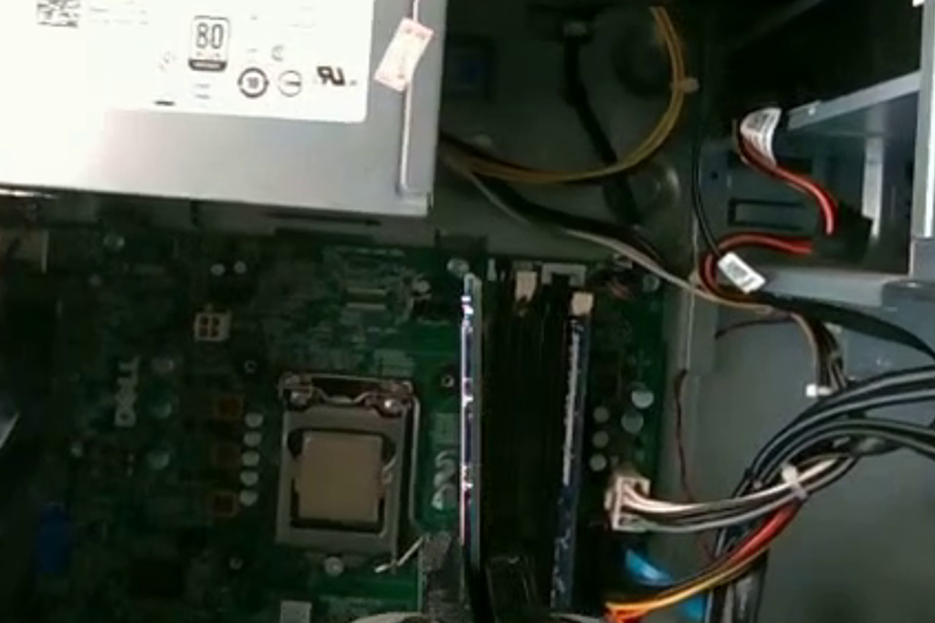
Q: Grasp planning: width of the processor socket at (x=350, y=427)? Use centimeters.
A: ~4.8 centimeters
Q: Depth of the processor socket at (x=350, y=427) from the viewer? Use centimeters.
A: ~32.8 centimeters
